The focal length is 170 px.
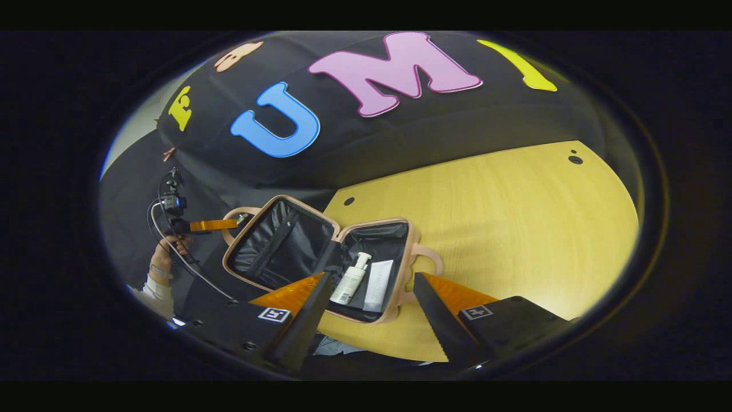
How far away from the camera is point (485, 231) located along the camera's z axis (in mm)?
298

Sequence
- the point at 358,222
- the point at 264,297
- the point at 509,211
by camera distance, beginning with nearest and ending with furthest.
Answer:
the point at 264,297
the point at 509,211
the point at 358,222

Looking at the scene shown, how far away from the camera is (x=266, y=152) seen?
0.54 m

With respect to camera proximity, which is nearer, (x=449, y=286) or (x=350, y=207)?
(x=449, y=286)

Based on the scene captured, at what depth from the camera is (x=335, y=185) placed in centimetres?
74.1

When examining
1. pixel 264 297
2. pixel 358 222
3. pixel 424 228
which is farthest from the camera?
pixel 358 222

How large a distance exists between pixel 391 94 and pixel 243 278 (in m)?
0.66

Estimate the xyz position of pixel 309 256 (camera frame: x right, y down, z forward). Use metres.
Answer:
(-0.156, 0.112, 0.444)

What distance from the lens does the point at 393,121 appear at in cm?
42.7

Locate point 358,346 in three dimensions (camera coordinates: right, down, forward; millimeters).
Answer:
(-19, 329, 285)

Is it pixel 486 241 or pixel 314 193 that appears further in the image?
pixel 314 193

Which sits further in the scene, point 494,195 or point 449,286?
point 494,195

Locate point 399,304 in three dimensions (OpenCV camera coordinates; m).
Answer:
(0.059, 0.172, 0.270)

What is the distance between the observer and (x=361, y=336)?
0.30m

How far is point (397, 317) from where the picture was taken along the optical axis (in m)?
0.30

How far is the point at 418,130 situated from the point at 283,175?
0.57m

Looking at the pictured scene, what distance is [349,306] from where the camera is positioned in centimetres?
36.3

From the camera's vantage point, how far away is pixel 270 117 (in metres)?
0.40

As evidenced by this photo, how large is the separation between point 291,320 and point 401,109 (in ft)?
1.77

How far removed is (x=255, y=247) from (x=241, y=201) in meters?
0.43

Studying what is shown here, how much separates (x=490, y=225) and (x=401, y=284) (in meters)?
0.23

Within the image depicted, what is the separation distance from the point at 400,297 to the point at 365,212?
366 millimetres

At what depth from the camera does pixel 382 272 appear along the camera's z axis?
15.27 inches
